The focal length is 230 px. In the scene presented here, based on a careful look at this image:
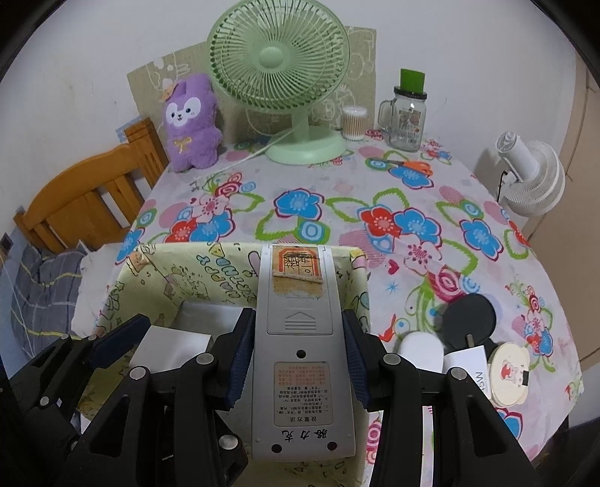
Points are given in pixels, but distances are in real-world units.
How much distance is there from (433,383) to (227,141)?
60.9cm

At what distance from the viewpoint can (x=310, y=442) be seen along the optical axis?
0.233 feet

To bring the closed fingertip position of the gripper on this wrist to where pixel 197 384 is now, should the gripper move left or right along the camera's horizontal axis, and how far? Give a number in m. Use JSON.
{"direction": "left", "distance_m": 0.034}

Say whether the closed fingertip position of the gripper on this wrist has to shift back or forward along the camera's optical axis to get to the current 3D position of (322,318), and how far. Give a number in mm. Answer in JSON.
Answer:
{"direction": "back", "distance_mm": 19}

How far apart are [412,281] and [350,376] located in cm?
18.4

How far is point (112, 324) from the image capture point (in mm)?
135

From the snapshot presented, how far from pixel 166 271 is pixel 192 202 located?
22.2cm

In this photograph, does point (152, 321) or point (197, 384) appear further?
point (152, 321)

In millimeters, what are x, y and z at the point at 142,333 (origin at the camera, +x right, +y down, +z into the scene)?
(-110, 55, 130)

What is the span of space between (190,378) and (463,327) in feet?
0.768

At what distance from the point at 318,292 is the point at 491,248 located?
306 millimetres

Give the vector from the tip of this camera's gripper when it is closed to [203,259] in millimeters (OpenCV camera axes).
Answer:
(-75, -35, 41)

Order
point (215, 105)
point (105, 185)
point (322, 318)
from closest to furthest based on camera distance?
1. point (322, 318)
2. point (215, 105)
3. point (105, 185)

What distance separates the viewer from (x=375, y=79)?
0.416 m

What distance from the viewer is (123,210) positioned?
57.7 cm

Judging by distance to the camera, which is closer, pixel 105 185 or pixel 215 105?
pixel 215 105

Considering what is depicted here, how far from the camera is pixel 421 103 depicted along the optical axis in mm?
343

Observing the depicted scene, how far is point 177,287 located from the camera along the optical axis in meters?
0.211

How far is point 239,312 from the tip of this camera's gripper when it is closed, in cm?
11.1

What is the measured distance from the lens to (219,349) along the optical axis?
0.276ft

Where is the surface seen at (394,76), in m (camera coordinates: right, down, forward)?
(0.238, -0.446, 0.404)

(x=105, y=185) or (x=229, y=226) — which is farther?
(x=105, y=185)

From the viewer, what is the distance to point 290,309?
0.370 feet

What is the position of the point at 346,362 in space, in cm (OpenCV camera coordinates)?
(2.2, 4.9, 9.7)

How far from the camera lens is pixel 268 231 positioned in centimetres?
30.4

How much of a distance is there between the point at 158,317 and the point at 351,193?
1.024 feet

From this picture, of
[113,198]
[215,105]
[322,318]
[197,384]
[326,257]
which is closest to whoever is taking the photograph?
[197,384]
